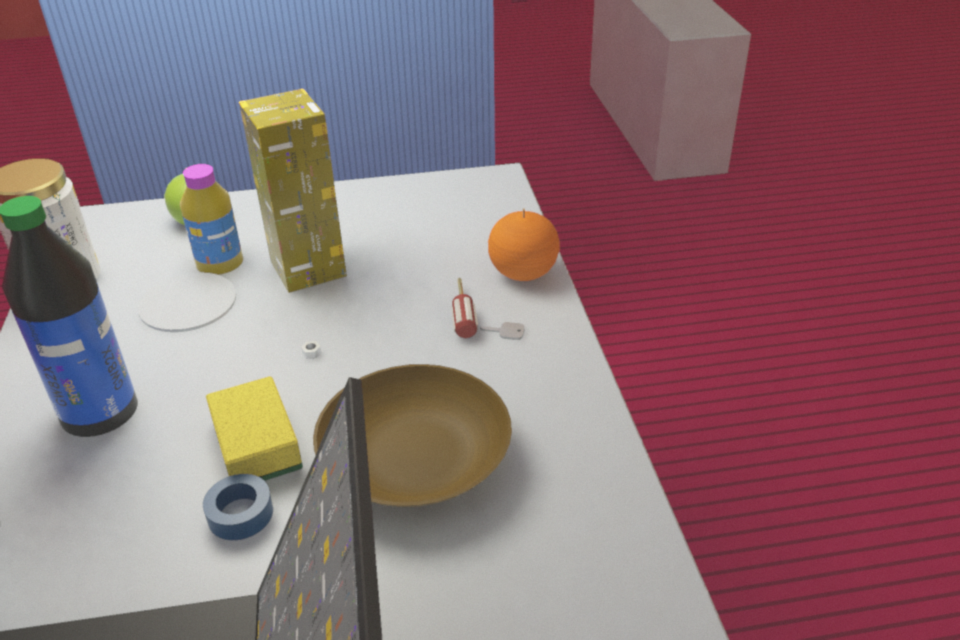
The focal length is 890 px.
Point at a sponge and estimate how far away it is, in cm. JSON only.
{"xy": [254, 430], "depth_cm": 73.9}
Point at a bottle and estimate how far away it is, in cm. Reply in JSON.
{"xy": [65, 324], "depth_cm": 71.3}
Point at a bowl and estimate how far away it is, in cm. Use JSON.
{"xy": [427, 433], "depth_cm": 77.3}
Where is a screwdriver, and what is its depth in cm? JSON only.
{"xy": [464, 314], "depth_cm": 87.5}
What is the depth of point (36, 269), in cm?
68.9
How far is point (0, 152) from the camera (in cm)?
258.8
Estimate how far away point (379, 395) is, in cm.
79.3
